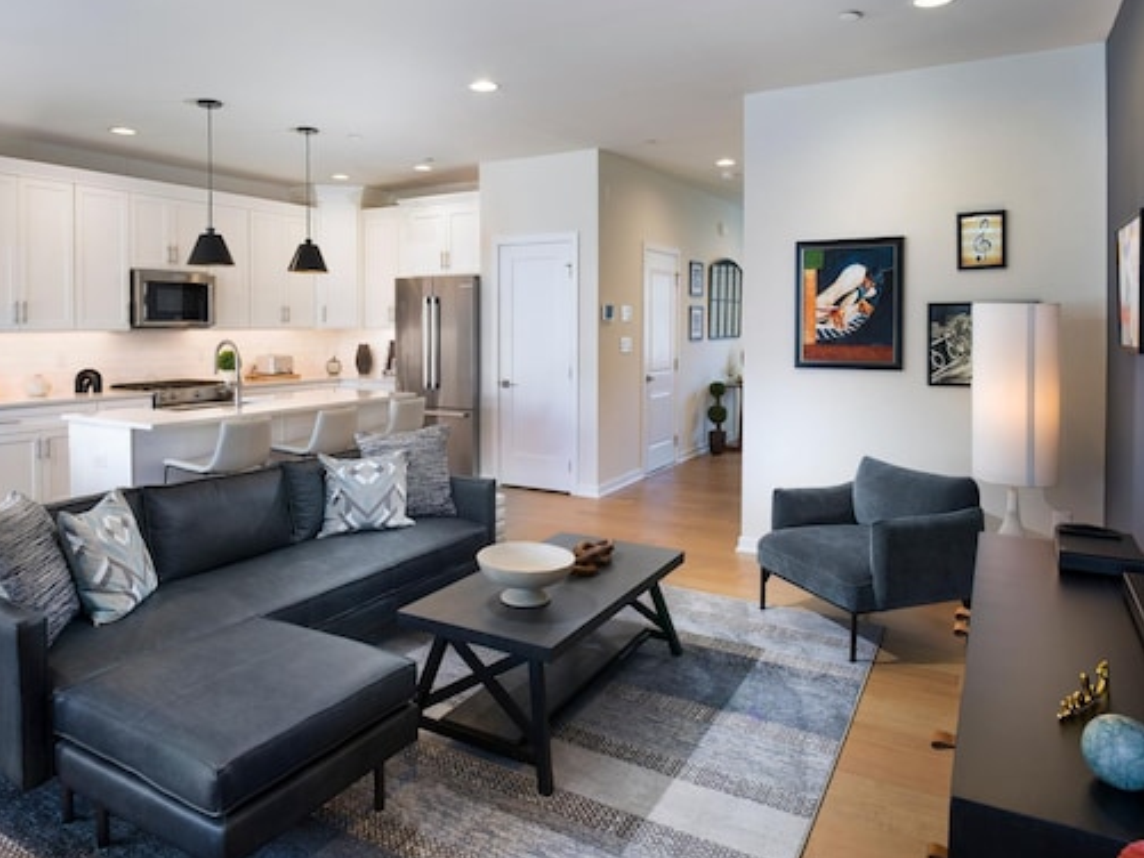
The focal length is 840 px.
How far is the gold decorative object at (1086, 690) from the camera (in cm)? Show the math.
Edges: (1106, 660), (1061, 723)
Actual size ≈ 14.3 cm
Size in the image = sqrt((1106 - 1061)^2 + (723 - 660)^2) = 77 px
Depth = focal length * actual size / size in the image = 840 * 14.3 / 77 = 156.0 cm
